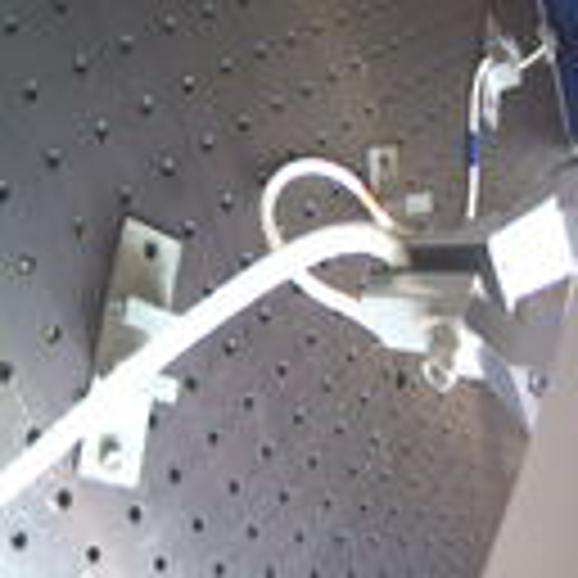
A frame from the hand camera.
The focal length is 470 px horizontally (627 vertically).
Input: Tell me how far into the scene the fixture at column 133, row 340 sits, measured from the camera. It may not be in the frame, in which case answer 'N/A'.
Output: 20.0 centimeters
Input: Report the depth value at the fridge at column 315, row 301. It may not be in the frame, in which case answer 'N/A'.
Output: N/A
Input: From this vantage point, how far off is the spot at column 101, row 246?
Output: 19.6 centimeters
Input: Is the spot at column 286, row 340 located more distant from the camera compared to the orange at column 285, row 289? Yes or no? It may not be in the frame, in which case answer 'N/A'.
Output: N/A
